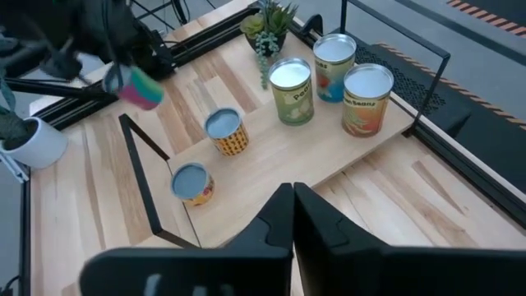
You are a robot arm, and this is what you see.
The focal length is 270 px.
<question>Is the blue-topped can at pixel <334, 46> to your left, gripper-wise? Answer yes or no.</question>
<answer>no</answer>
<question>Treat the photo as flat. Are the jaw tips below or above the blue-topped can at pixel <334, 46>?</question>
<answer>below</answer>
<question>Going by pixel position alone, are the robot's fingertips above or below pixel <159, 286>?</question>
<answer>above</answer>
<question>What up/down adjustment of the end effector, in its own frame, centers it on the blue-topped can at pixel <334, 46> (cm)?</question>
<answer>up 6.1 centimeters</answer>
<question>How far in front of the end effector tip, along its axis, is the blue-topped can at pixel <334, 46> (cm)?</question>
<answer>36.9 centimeters</answer>
